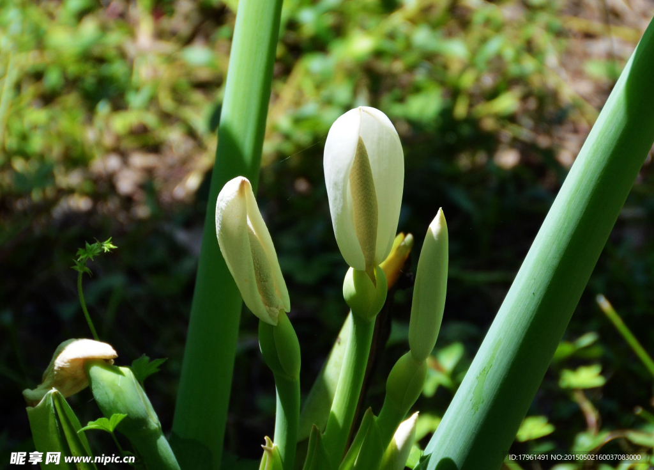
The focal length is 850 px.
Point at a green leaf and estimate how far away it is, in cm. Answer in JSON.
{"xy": [325, 386], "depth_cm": 63.3}
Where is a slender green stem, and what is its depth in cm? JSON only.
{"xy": [85, 307], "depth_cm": 52.4}
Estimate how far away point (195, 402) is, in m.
0.621
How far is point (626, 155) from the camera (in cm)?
49.6
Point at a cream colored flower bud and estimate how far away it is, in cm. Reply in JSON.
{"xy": [363, 186], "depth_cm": 49.3}
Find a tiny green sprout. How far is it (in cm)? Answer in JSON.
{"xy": [83, 268], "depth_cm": 51.7}
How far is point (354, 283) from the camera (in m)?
0.515
